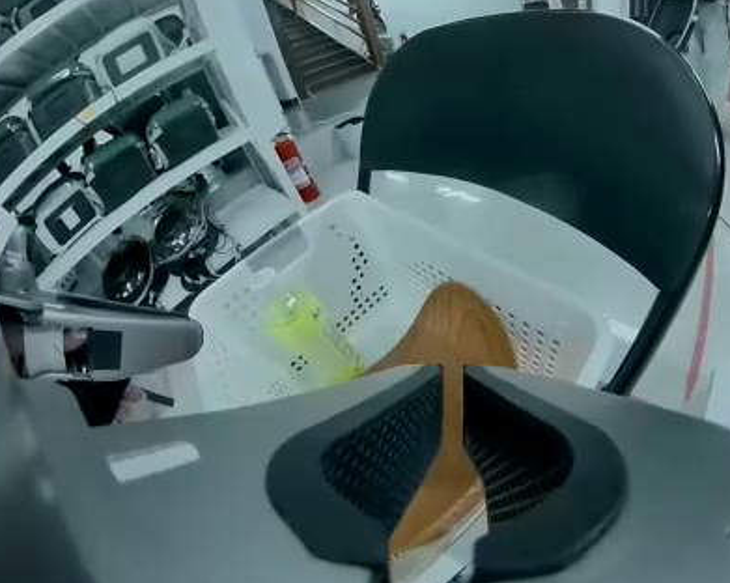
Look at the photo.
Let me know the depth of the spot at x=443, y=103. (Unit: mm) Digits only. 259
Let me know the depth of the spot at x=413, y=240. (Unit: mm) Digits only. 301
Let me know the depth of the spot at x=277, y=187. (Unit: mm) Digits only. 1661
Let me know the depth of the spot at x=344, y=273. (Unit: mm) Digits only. 424
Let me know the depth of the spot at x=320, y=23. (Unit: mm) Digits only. 3601
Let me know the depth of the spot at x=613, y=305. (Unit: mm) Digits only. 657
